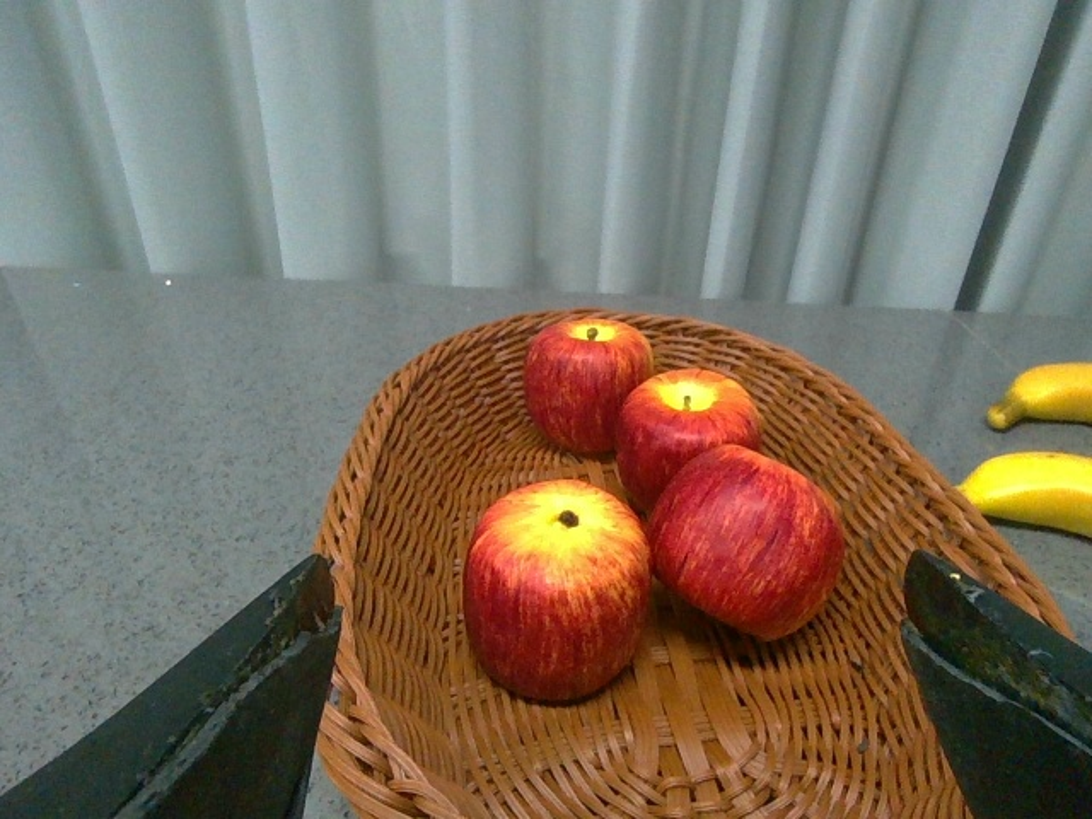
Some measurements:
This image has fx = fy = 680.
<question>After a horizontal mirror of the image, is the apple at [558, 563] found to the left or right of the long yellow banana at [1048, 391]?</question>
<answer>right</answer>
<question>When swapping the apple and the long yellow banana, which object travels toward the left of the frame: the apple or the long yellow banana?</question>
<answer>the long yellow banana</answer>
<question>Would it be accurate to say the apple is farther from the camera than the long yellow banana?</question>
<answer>no</answer>
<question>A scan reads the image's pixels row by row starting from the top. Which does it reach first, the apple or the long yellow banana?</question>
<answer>the long yellow banana</answer>
